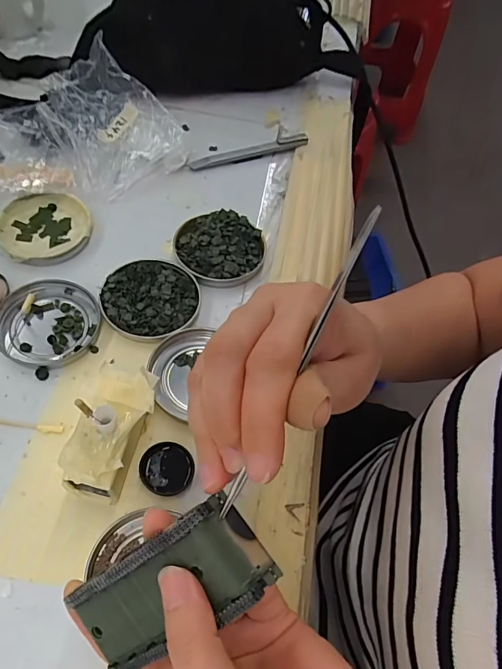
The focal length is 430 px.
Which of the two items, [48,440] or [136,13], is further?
[136,13]

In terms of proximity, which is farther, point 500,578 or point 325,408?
point 500,578

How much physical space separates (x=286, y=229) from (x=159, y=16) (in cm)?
27.0

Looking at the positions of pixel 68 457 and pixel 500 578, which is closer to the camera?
pixel 500 578

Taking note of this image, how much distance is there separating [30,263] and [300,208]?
25.0cm

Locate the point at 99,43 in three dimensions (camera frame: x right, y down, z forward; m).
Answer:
(-0.146, -0.261, 0.434)

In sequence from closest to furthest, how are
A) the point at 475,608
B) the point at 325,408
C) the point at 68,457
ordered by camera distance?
the point at 325,408 < the point at 475,608 < the point at 68,457

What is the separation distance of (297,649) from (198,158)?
1.397 ft

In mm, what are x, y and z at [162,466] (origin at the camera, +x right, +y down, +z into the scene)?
(-61, 92, 275)

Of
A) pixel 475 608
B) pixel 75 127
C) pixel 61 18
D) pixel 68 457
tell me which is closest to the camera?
pixel 475 608

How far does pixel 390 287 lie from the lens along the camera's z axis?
1.200 meters

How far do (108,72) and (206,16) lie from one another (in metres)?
0.127

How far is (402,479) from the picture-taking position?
0.851 ft

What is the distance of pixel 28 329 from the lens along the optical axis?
32.2cm

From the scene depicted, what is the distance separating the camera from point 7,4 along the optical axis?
525mm

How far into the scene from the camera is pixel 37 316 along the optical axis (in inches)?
13.14

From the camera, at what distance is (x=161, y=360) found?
32.1cm

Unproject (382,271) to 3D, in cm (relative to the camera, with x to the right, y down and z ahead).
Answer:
(32.6, -14.1, 119.1)

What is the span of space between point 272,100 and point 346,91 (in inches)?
3.72

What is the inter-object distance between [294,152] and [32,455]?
39.0cm

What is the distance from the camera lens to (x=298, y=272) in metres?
0.386

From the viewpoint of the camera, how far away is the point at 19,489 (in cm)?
25.2

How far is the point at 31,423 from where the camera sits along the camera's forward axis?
0.278m
